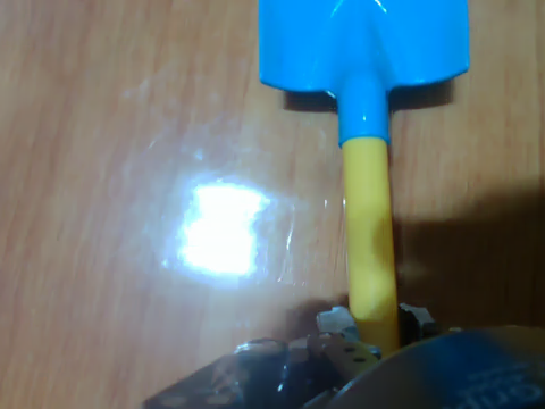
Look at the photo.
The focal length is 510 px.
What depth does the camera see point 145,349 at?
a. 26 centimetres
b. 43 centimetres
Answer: a
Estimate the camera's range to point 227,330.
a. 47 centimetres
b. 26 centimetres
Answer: b
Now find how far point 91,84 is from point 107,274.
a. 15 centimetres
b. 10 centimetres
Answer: b
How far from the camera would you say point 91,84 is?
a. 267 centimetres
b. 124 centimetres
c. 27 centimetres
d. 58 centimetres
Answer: c
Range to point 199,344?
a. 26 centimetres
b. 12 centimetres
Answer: a
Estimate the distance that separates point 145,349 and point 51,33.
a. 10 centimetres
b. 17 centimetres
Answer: b
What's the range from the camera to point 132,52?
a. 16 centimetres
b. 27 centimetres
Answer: b
